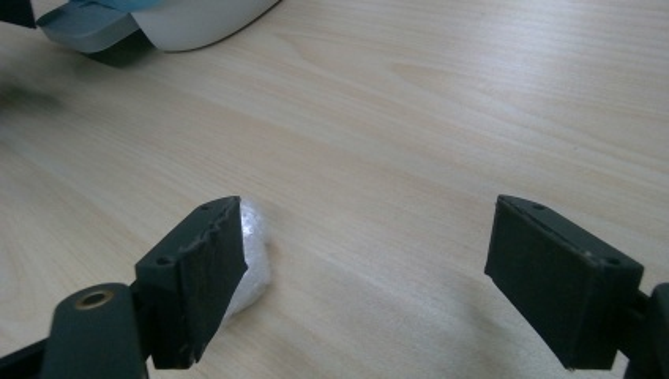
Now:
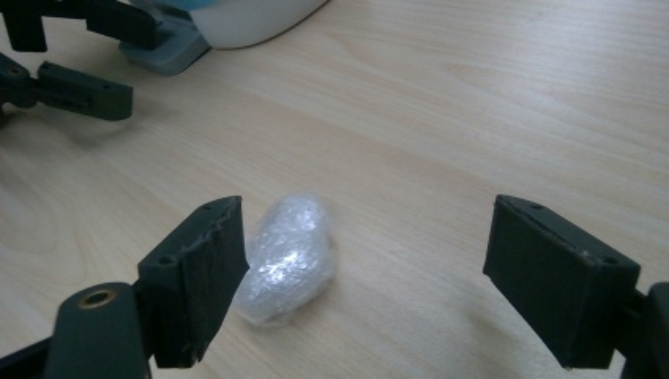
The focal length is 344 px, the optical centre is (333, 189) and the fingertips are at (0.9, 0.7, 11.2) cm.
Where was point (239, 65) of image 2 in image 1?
[187, 68]
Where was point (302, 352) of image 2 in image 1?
[238, 359]
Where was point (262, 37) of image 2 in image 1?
[212, 38]
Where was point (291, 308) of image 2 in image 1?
[227, 315]
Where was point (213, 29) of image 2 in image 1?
[159, 30]
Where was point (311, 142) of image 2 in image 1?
[256, 146]
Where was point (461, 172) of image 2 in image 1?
[401, 172]
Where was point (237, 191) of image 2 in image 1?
[181, 198]
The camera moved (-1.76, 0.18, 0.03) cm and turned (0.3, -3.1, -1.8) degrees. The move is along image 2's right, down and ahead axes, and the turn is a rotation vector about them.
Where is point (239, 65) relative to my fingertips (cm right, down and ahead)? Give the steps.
Match in image 1: (187, 68)
Lens distortion: small
Without the rotation = (187, 68) rotated by (-0.3, 3.1, 1.8) degrees = (212, 68)
Disparity in x = 212 - 239 = -27 px
Pixels from centre = 212 - 333 = -121 px
Depth = (focal length * move right - pixels from centre * move ahead) / disparity = (344 * (-1.76) - (-121) * 0.03) / (-27) = (-605.44 - (-3.63)) / (-27) = -601.81 / (-27) = 22.3 cm
Right of the camera = (x - centre x) * depth / focal length = (239 - 333) * 22.3 / 344 = -6.1 cm
Down from the camera = (y - centre y) * depth / focal length = (65 - 189) * 22.3 / 344 = -8.0 cm
Offset = (right, down, depth) - fingertips = (-6.1, -8.0, 22.3) - (0.9, 0.7, 11.2) = (-7.0, -8.7, 11.1) cm
Is that point where the fingertips would close? no
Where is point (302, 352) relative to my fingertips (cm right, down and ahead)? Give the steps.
Match in image 1: (238, 359)
Lens distortion: small
Without the rotation = (238, 359) rotated by (-0.3, 3.1, 1.8) degrees = (252, 356)
Disparity in x = 252 - 302 = -50 px
Pixels from centre = 252 - 333 = -81 px
Depth = (focal length * move right - pixels from centre * move ahead) / disparity = (344 * (-1.76) - (-81) * 0.03) / (-50) = (-605.44 - (-2.43)) / (-50) = -603.01 / (-50) = 12.1 cm
Right of the camera = (x - centre x) * depth / focal length = (302 - 333) * 12.1 / 344 = -1.1 cm
Down from the camera = (y - centre y) * depth / focal length = (352 - 189) * 12.1 / 344 = 5.7 cm
Offset = (right, down, depth) - fingertips = (-1.1, 5.7, 12.1) - (0.9, 0.7, 11.2) = (-2.0, 5.0, 0.9) cm
Is that point where the fingertips would close? no
